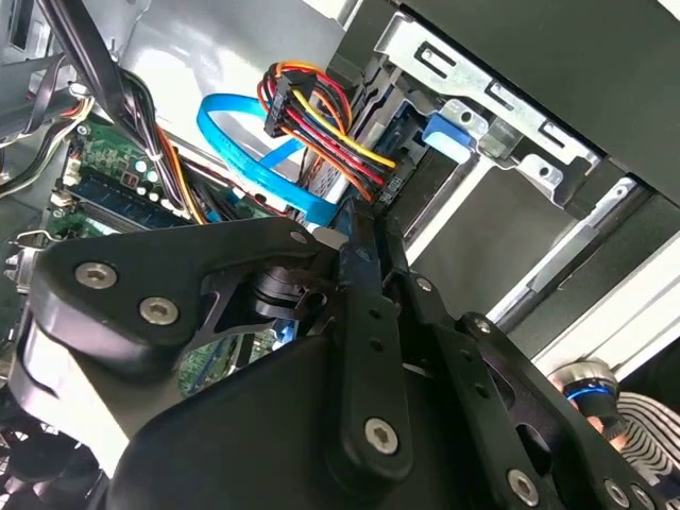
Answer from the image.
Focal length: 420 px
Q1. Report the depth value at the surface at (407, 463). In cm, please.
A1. Depth: 6.3 cm.

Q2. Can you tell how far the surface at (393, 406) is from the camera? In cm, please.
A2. Roughly 7.2 cm from the viewpoint.

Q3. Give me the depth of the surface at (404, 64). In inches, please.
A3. Roughly 4.8 in.

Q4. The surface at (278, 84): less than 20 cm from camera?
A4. Yes

